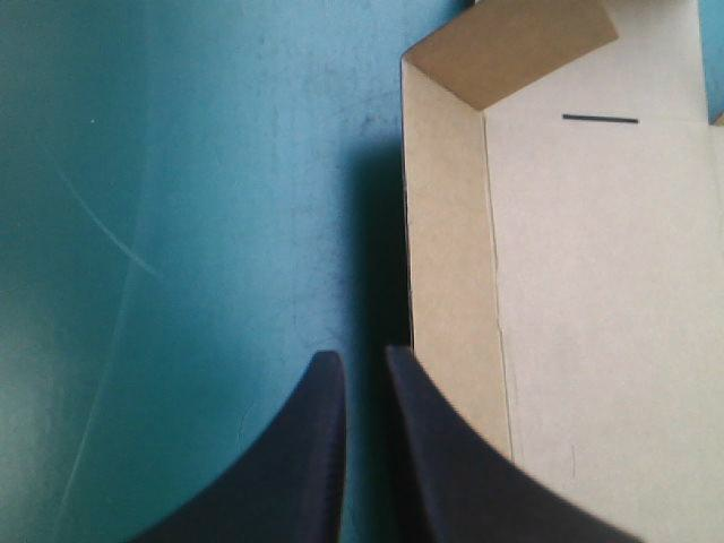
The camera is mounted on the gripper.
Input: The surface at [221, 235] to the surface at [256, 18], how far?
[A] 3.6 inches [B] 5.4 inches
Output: B
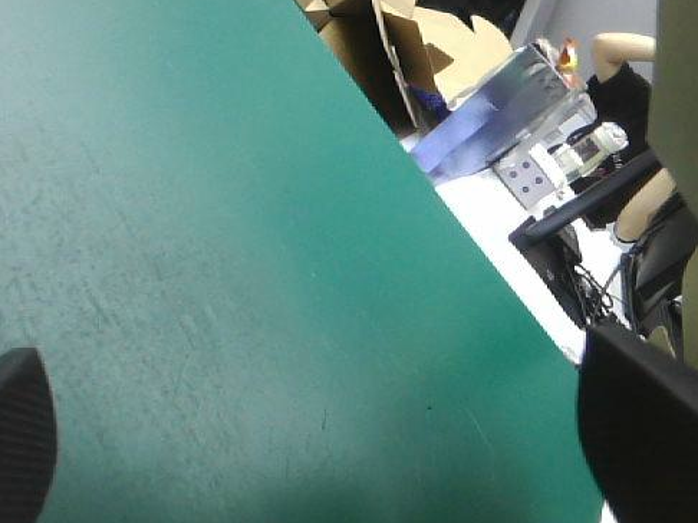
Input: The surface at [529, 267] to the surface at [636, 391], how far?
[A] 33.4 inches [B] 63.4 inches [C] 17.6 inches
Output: A
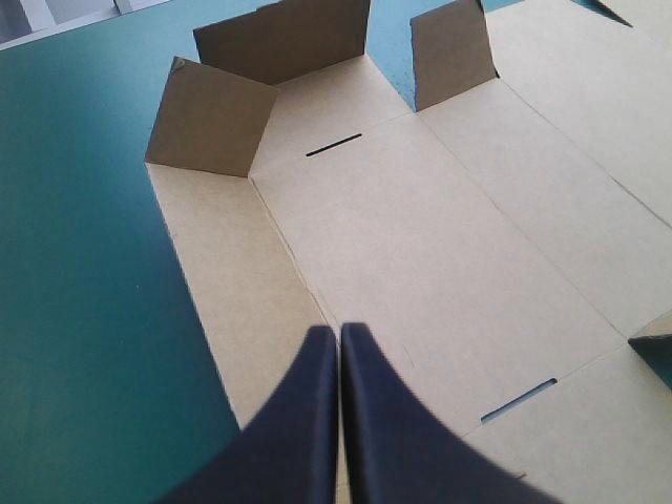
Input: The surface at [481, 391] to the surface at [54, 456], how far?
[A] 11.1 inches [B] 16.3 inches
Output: A
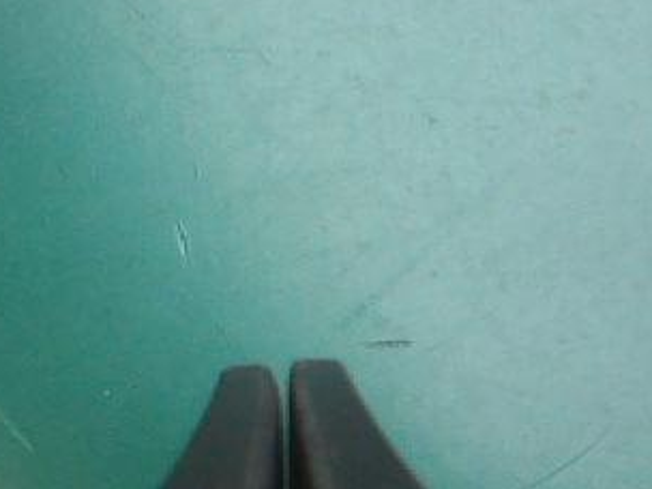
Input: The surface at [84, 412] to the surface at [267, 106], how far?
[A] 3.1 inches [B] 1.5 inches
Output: A
